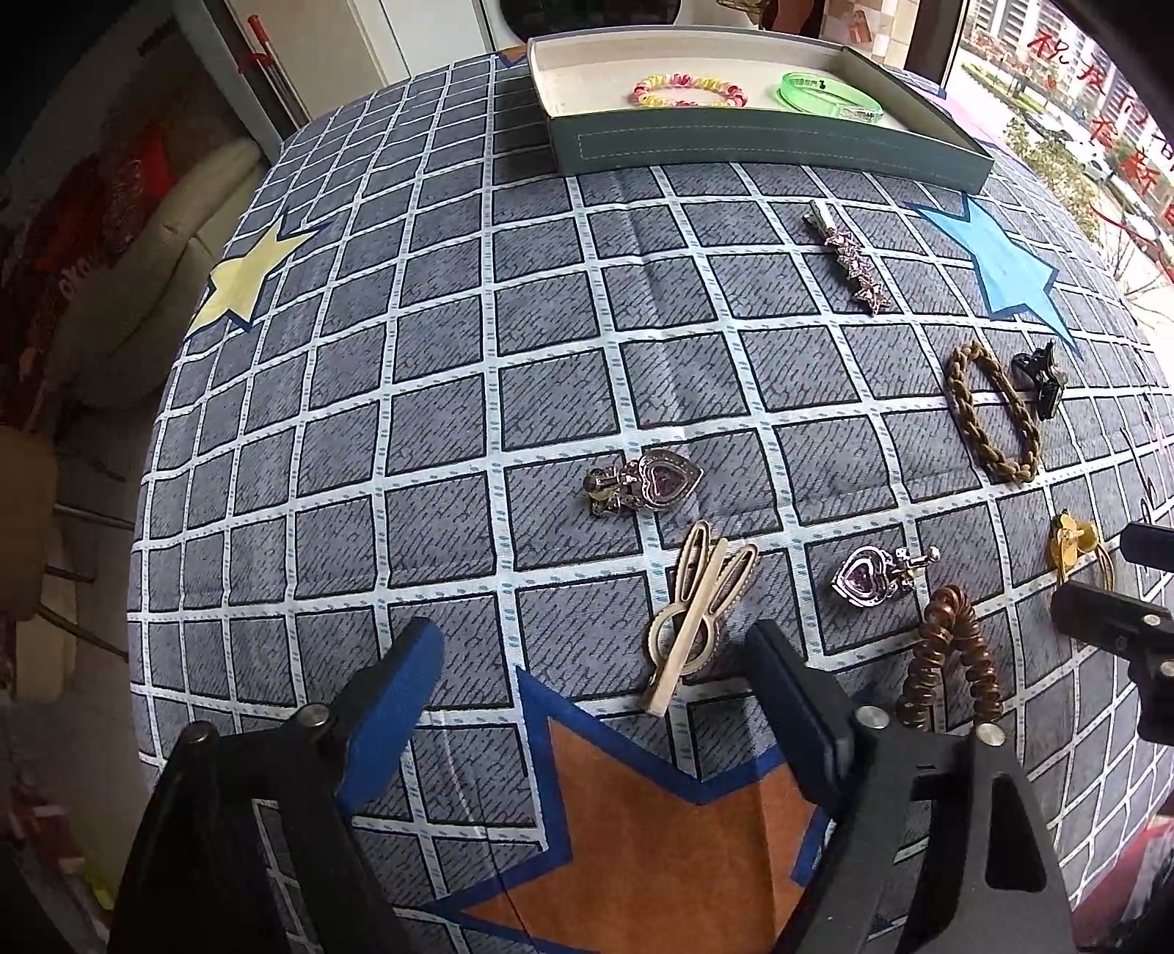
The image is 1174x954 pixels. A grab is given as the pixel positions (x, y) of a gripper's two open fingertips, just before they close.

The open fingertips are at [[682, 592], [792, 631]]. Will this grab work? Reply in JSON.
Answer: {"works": false, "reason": "slips"}

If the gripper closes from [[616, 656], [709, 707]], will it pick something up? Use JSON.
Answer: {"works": true}

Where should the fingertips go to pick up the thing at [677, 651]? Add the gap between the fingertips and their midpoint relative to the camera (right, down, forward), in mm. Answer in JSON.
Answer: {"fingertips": [[578, 630], [755, 704]], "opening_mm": 54, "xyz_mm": [21, 46, 116]}

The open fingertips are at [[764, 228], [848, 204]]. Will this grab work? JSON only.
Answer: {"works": true}

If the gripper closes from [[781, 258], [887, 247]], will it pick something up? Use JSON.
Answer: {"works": true}

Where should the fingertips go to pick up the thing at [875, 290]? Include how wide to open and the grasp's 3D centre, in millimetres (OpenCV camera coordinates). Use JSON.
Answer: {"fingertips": [[804, 254], [873, 252]], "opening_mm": 39, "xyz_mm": [108, -108, 153]}

